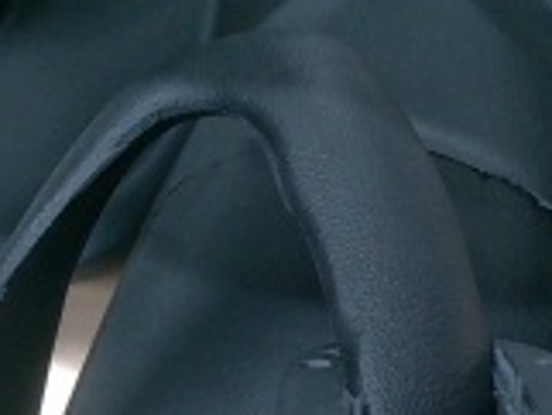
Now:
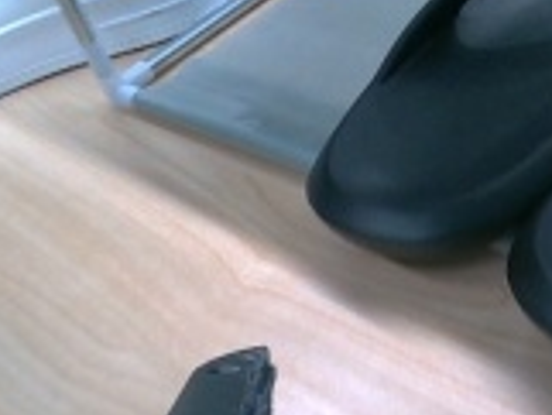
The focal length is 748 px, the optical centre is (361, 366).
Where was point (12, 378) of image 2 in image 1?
out of view
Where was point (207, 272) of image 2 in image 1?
out of view
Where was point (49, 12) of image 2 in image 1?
out of view
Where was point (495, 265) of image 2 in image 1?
hidden
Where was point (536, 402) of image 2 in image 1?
hidden
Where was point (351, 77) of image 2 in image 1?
out of view
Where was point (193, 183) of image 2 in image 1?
out of view
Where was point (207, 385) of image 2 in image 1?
on the gripper
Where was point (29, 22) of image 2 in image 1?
out of view
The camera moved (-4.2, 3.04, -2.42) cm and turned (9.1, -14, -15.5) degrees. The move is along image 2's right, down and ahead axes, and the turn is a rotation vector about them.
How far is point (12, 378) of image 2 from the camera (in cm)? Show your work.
Match in image 1: out of view, so can't triangulate
Depth by eye ~ 28.3 cm
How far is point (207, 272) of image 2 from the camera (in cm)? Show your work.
Match in image 1: out of view, so can't triangulate
Depth by eye ~ 29.5 cm
